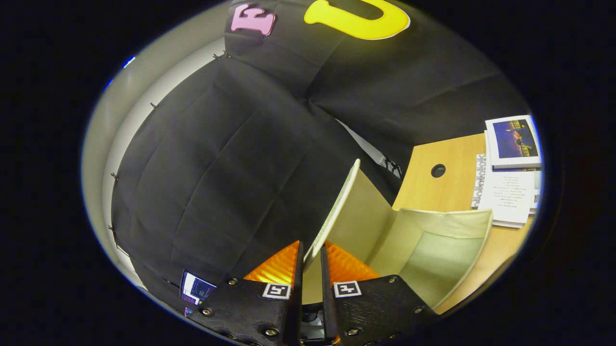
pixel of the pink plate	pink plate not visible
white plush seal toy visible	N
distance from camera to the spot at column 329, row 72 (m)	0.530
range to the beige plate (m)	beige plate not found
